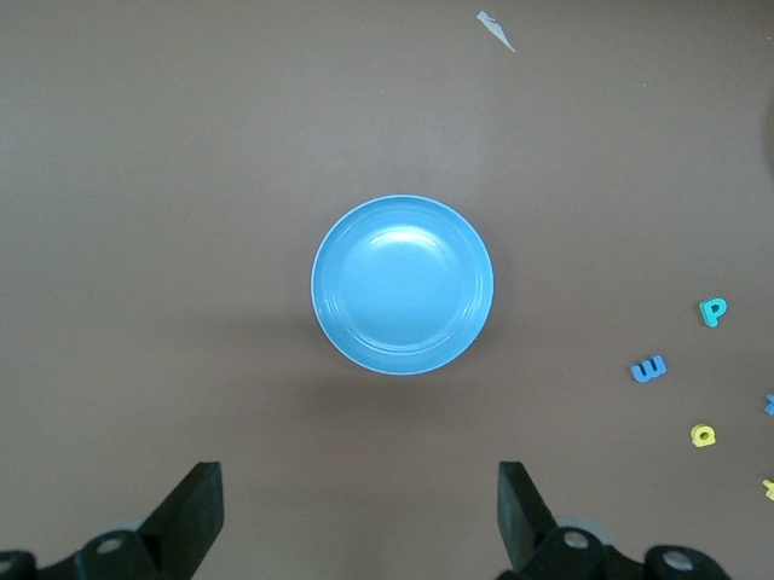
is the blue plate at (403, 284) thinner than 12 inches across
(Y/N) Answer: Y
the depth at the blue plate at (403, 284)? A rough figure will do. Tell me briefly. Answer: Looking through the camera, the blue plate at (403, 284) is about 53 centimetres away.
